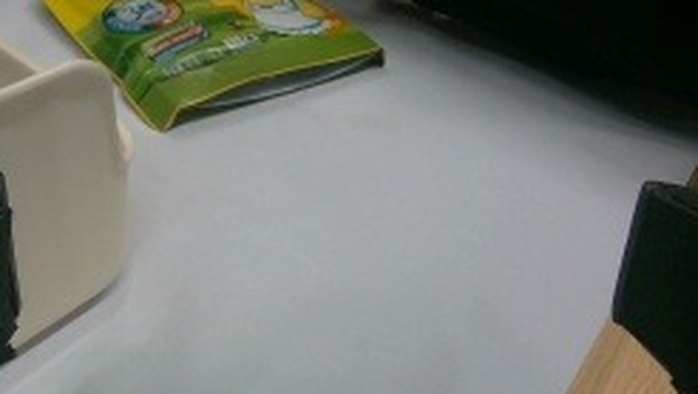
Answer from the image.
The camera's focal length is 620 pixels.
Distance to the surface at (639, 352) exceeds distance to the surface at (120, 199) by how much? Approximately 72 millimeters.
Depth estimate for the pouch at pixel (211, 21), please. Approximately 308 millimeters.
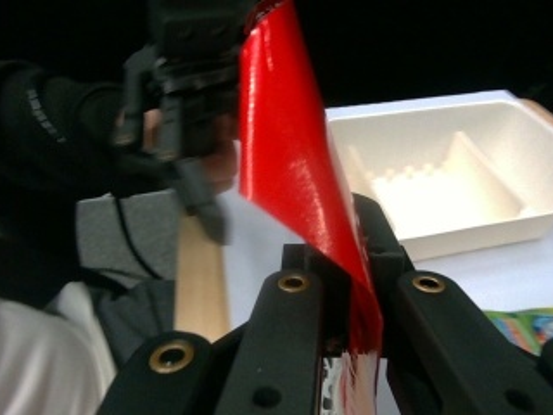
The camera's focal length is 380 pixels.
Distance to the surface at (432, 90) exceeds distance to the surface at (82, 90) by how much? Approximately 1038 millimeters.
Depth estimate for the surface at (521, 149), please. Approximately 400 millimeters.
